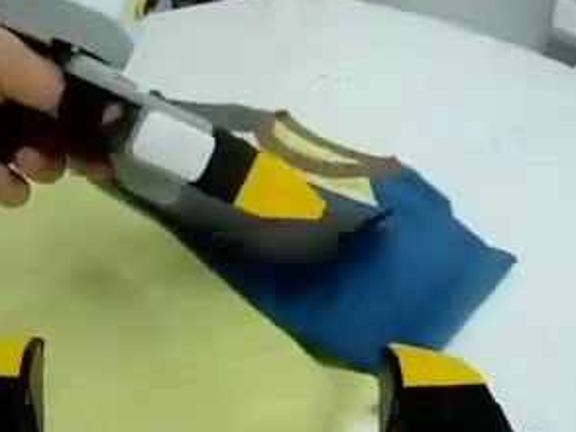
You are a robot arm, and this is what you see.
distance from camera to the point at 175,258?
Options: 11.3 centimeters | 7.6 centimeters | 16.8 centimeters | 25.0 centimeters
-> 25.0 centimeters
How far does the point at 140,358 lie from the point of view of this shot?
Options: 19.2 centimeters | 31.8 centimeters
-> 19.2 centimeters
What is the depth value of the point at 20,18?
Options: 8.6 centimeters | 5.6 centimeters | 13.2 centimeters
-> 13.2 centimeters
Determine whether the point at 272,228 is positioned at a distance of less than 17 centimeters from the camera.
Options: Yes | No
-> No
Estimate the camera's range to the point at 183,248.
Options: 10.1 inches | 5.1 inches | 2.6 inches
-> 10.1 inches
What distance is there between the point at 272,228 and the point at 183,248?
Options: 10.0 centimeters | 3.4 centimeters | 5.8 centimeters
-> 5.8 centimeters
